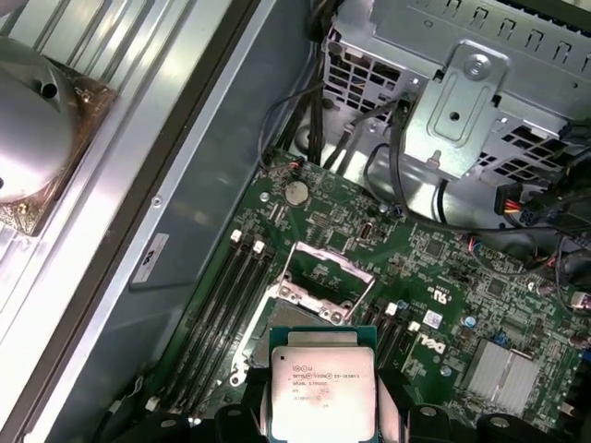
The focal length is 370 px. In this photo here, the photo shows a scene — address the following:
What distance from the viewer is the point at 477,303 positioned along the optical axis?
296 mm

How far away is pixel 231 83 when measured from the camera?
170mm

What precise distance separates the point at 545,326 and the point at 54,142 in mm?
444

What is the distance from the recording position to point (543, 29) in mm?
233

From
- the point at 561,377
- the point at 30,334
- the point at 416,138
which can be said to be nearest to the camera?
the point at 416,138

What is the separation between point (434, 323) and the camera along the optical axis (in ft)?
0.969

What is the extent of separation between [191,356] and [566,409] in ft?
0.983

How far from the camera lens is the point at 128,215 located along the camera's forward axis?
16.2cm

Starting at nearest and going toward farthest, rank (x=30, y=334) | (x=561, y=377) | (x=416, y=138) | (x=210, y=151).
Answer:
1. (x=210, y=151)
2. (x=416, y=138)
3. (x=561, y=377)
4. (x=30, y=334)

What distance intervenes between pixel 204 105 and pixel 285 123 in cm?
17.3

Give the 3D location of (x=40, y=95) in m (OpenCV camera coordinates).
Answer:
(-0.221, -0.114, 0.313)

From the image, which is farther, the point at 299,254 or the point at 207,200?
the point at 299,254

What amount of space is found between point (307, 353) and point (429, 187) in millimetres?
228

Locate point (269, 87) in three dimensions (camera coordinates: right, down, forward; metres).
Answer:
(-0.018, -0.096, 0.252)

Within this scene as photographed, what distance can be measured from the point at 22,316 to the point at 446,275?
0.381 metres

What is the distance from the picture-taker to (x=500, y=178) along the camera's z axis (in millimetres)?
316

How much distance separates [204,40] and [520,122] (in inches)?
11.30

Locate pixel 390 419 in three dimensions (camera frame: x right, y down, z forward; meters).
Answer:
(0.031, 0.064, 0.120)

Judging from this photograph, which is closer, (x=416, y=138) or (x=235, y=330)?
(x=416, y=138)

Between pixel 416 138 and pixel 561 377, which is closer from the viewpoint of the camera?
pixel 416 138

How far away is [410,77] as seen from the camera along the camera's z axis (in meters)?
0.244

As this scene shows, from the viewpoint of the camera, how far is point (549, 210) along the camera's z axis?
21.8 cm

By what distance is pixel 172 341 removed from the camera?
30.3 cm
